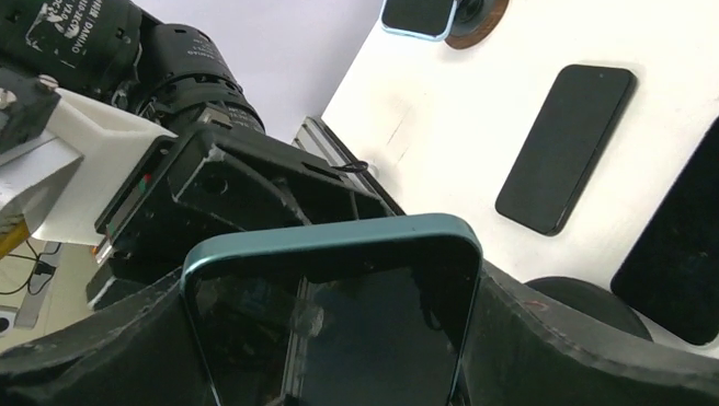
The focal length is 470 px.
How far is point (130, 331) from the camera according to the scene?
3.38 inches

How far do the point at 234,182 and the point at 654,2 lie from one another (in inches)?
15.66

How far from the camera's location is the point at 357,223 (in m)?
0.117

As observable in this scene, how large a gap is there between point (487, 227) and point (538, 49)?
18.4 centimetres

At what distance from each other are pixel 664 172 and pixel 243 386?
338 mm

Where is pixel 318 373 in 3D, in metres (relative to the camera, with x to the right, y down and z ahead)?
(-0.011, 0.046, 0.126)

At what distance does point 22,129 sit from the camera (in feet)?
0.455

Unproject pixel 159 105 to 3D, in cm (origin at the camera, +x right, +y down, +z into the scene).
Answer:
(-8.9, -4.3, 20.6)

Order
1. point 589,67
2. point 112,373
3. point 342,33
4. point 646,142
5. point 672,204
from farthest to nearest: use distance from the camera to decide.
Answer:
point 342,33, point 589,67, point 646,142, point 672,204, point 112,373

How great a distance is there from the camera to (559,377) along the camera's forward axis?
0.265 ft

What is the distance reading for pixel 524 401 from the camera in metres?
0.096

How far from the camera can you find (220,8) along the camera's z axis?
69.1 centimetres

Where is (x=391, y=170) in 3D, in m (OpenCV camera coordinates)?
(0.041, -0.042, 0.605)

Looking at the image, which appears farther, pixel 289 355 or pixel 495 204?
pixel 495 204

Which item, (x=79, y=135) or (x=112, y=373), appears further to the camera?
(x=79, y=135)

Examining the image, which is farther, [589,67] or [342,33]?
[342,33]

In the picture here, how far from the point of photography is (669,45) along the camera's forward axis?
1.206ft

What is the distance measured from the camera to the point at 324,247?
0.110 metres

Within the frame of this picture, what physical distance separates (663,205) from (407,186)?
0.284 m

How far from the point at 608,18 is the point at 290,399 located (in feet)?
1.420

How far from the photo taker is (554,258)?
389 mm

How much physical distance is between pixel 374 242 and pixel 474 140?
0.417 metres

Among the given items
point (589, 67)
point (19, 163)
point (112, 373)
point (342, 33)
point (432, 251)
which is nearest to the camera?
point (112, 373)
